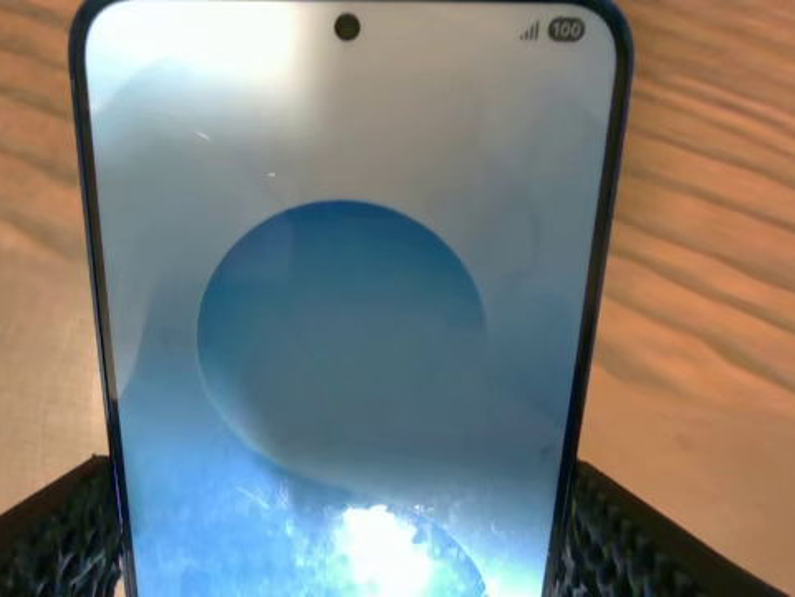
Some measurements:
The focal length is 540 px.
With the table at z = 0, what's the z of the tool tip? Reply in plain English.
The drop is 0.074 m.

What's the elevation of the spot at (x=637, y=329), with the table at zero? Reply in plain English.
It's 0.000 m up.

